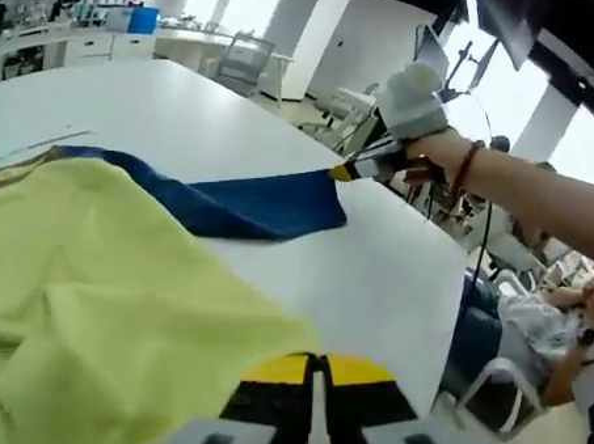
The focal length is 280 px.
camera to point [370, 12] distance pls
Reply in plain English.

From the look of it, point [370, 12] is 144.0 inches from the camera.

I'd like the distance from the camera to point [336, 15]. Reply in plain English.

From the lens, point [336, 15] is about 137.4 inches away.

Can you tell me whether point [160, 275] or point [178, 83] is closer to the camera? Reply in plain English.

Measured from the camera, the closer of point [160, 275] and point [178, 83] is point [160, 275].

Using depth, how far is point [163, 300] from point [160, 275]? Reply in plain English.

The vector from point [163, 300] to point [160, 275] has a length of 1.1 inches.

How far does point [163, 300] lie from the point of view of this shot? Reply in plain English.

Seen from the camera, point [163, 300] lies at a depth of 7.1 inches.

Point [125, 295] further away than point [501, 126]? Yes or no?

No.

